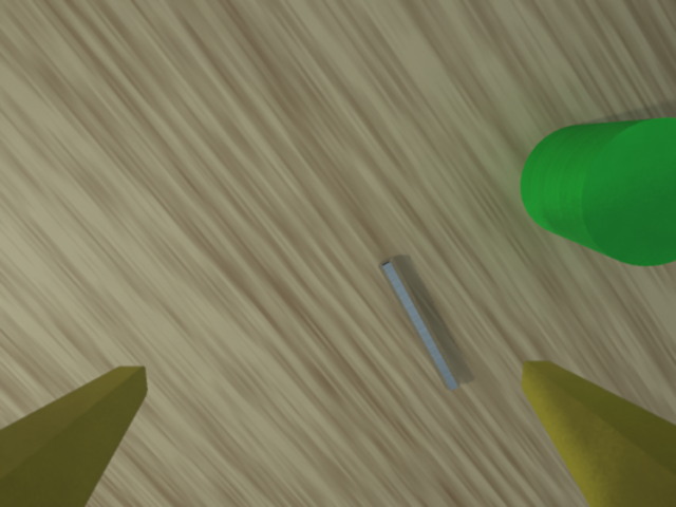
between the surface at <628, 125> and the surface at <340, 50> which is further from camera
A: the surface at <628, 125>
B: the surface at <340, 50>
B: the surface at <340, 50>
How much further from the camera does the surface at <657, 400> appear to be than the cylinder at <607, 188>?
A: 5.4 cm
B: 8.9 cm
B: 8.9 cm
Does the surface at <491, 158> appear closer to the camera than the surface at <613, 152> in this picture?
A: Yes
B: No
B: No
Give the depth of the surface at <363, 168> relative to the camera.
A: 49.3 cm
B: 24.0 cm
B: 24.0 cm
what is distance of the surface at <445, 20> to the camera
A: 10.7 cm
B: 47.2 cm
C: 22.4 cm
C: 22.4 cm
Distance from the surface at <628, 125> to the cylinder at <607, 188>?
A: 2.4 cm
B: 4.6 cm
A: 2.4 cm
